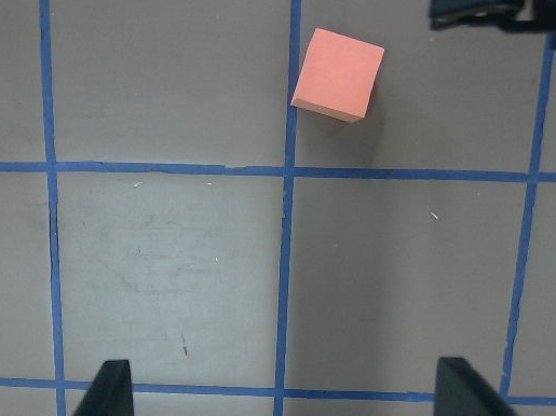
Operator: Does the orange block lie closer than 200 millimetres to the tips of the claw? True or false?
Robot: false
